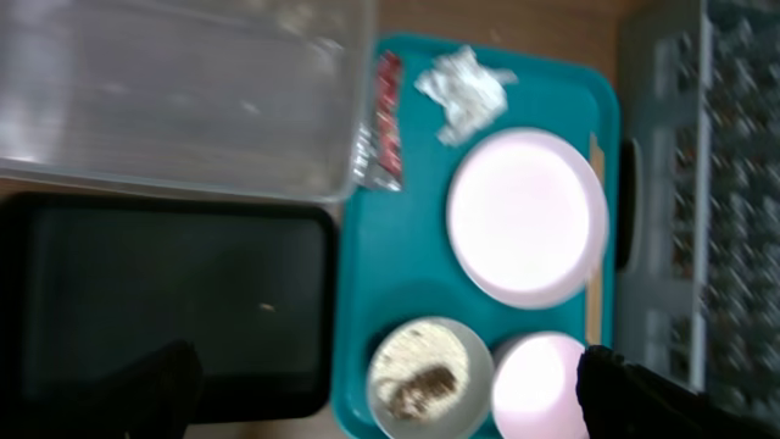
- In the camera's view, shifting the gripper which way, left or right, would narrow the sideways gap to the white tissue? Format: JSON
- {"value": "right"}
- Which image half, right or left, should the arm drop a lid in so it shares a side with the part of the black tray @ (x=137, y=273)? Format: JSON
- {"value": "left"}
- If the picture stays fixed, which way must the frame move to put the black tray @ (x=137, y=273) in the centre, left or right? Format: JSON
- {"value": "left"}
